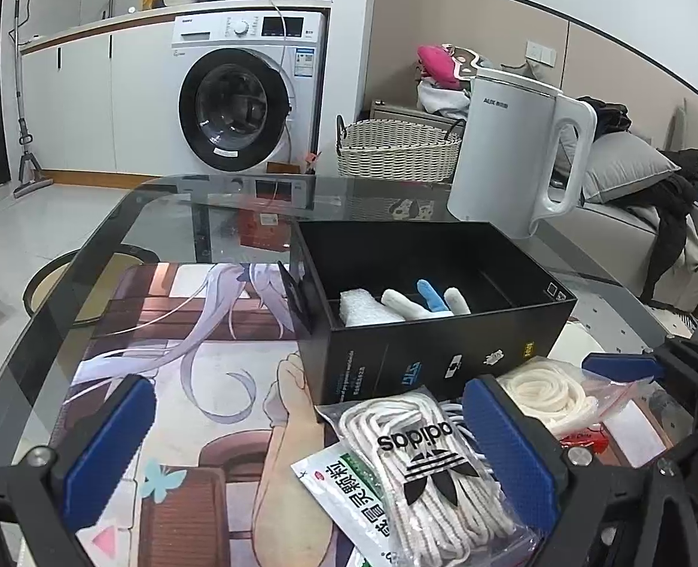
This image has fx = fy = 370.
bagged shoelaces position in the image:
(423,489)
